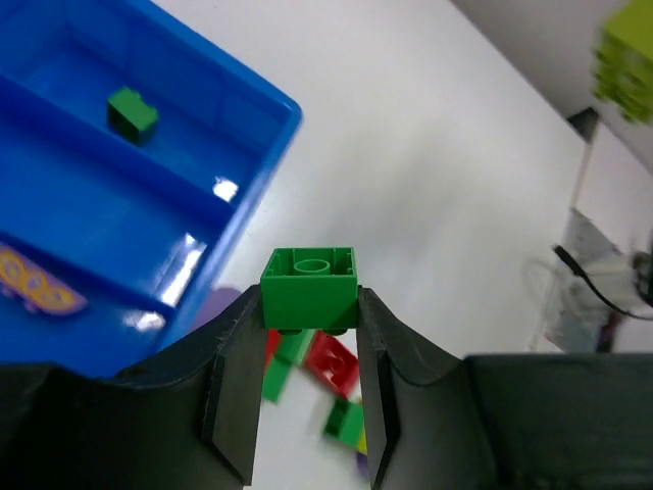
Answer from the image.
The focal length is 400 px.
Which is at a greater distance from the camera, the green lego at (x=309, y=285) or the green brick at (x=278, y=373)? The green brick.
